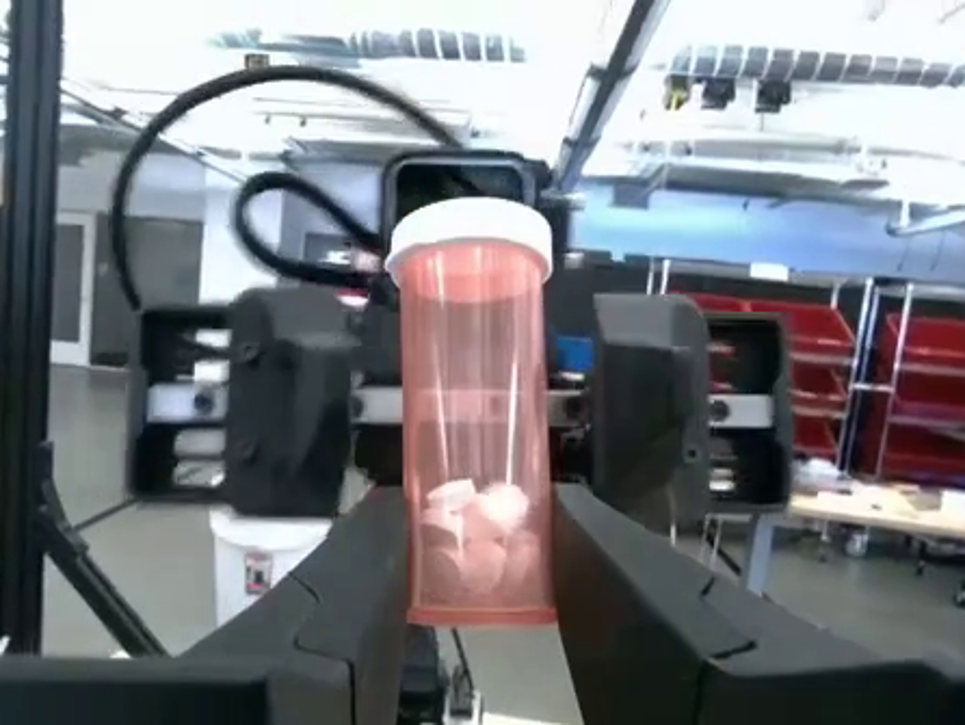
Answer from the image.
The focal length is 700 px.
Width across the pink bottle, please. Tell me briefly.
The pink bottle has a width of 21 millimeters.
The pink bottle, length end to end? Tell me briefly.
In real life, the pink bottle is about 61 millimeters long.
